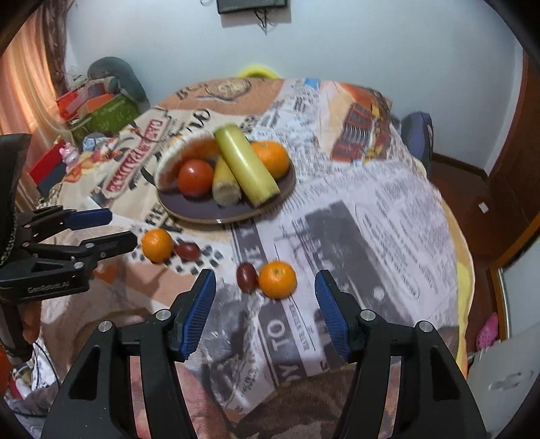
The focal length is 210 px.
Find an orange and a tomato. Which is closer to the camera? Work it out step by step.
Orange: at (276, 276), depth: about 17.5 cm
Tomato: at (195, 176), depth: about 23.7 cm
Comparison: 17.5 < 23.7
Closer to the camera: orange
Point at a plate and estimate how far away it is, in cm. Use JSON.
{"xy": [203, 211], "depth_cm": 24.7}
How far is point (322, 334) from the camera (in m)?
0.158
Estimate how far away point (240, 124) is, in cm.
41.7
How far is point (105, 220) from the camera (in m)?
0.178
